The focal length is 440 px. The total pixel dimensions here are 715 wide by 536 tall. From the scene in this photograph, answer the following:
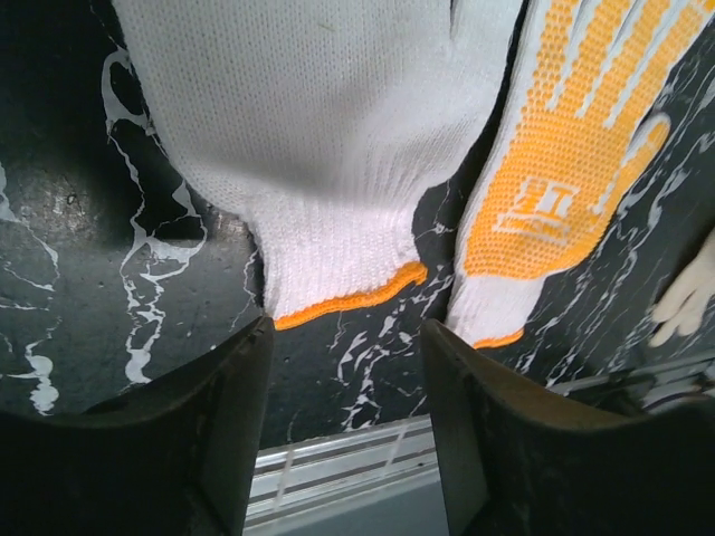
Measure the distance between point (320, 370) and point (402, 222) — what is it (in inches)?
3.78

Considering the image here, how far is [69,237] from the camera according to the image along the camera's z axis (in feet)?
0.459

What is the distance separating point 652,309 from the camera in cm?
41.6

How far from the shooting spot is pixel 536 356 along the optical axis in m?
0.352

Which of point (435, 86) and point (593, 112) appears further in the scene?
point (593, 112)

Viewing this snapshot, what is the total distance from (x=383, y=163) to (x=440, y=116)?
2.7 cm

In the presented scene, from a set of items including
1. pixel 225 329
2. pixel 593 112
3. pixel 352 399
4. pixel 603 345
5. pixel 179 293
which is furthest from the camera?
pixel 603 345

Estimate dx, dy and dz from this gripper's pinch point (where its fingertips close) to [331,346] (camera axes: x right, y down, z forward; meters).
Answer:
(-0.008, 0.020, 0.079)

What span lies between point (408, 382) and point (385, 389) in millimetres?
17

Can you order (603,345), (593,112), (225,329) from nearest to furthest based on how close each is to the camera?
1. (225,329)
2. (593,112)
3. (603,345)

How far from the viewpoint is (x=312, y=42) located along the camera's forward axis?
0.427ft

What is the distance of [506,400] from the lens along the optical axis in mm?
78

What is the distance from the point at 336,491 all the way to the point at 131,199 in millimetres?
265

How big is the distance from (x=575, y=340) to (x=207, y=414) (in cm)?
36.2

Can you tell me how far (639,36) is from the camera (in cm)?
19.7

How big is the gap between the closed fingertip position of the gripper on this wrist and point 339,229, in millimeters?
43

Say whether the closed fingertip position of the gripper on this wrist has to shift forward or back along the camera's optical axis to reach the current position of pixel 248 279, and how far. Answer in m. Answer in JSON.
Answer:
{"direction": "forward", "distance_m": 0.032}

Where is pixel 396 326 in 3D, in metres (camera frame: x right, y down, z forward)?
(0.026, 0.030, 0.245)

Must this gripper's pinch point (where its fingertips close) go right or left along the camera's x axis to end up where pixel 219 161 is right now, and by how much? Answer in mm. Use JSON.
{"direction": "left", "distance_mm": 41}

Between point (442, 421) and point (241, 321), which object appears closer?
point (442, 421)

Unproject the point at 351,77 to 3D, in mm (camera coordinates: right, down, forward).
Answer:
(1, -61, 138)

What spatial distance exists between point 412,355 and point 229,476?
18.3 centimetres

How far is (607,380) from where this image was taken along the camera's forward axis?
1.534ft

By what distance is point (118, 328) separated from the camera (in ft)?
0.545

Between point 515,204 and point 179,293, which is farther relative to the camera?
point 515,204

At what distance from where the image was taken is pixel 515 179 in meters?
0.215

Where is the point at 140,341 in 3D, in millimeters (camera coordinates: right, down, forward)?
(-83, 28, 174)
